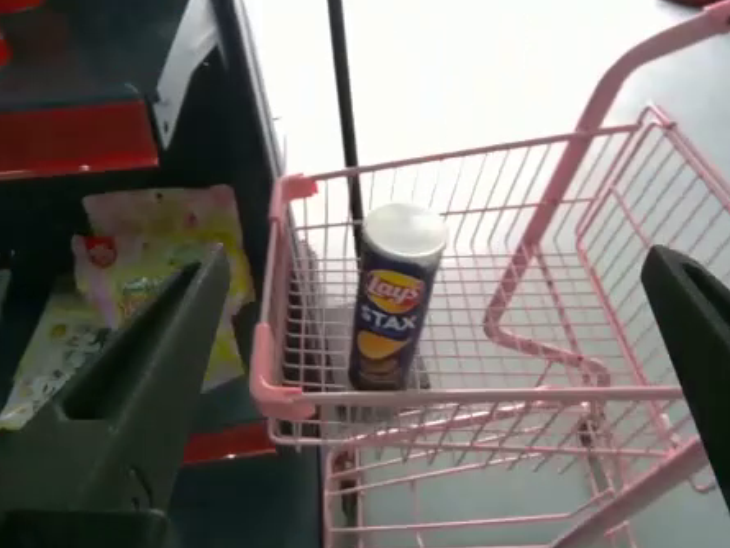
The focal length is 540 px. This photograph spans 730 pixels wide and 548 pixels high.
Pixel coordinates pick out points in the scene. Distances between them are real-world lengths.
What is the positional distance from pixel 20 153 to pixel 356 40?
252.2 centimetres

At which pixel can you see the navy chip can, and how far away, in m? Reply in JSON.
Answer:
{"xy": [397, 299], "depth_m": 0.445}

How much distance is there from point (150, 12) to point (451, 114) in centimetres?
188.7

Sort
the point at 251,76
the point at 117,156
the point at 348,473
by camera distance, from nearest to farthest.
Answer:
1. the point at 117,156
2. the point at 251,76
3. the point at 348,473

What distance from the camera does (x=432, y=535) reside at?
1000mm

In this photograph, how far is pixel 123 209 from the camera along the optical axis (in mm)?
654

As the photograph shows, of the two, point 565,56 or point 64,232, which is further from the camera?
point 565,56

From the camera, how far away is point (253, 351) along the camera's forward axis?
447 mm

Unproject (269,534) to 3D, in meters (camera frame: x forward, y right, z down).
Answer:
(0.946, -0.168, 0.461)

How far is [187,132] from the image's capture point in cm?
70.9

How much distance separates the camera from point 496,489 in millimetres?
1058

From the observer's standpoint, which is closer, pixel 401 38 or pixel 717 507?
pixel 717 507

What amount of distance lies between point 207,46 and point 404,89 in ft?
6.472

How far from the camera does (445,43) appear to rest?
260.6 centimetres

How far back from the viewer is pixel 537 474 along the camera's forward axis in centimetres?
107.0

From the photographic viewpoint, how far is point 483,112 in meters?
2.212

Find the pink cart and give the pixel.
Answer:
(525, 391)

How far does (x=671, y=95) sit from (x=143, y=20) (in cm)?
238.9

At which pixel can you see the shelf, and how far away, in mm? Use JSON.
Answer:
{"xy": [17, 143], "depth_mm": 357}

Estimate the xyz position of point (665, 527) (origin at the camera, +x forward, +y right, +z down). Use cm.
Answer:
(100.7, 58.7, 49.7)
